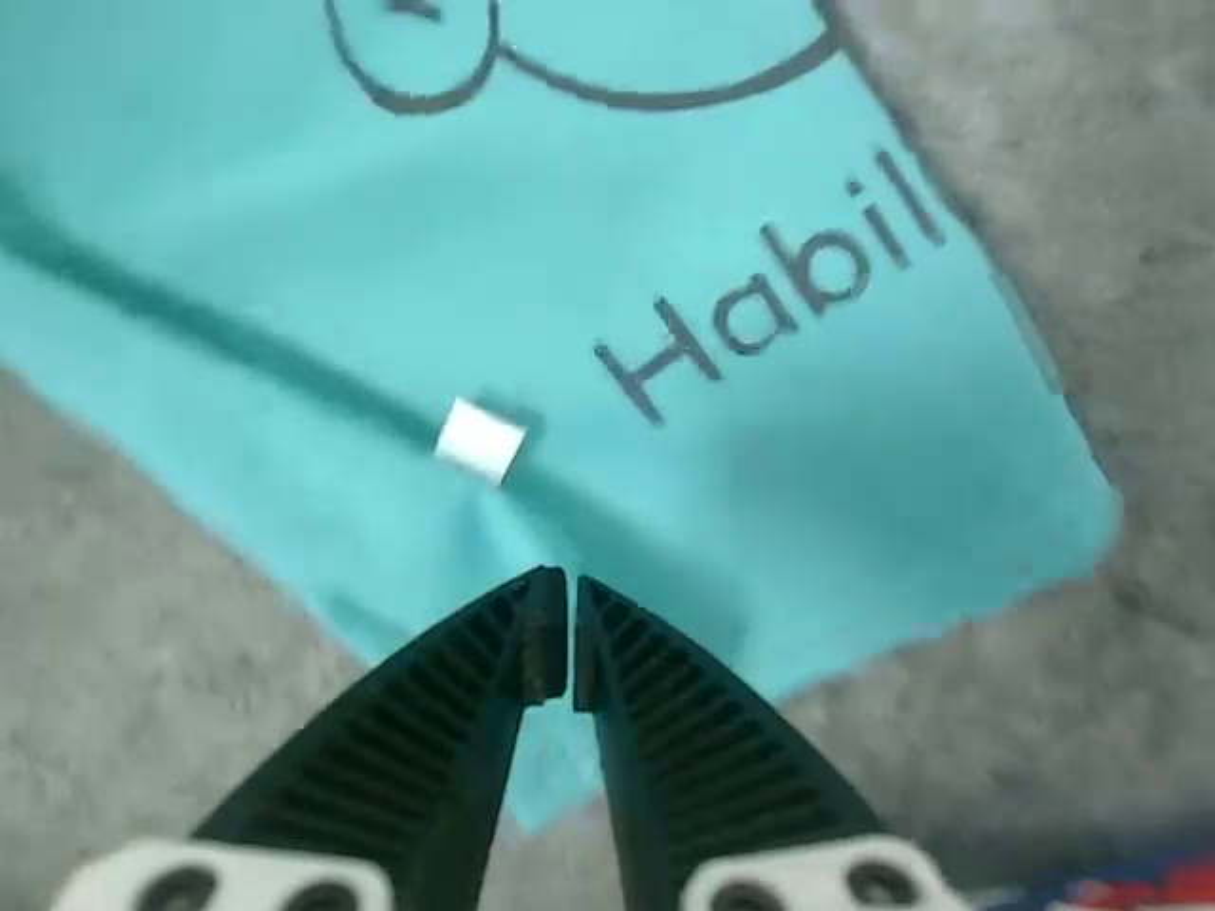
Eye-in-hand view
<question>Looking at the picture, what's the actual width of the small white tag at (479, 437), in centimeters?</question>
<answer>1.6 cm.</answer>
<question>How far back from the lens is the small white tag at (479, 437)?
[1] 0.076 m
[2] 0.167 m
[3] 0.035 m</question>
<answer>2</answer>
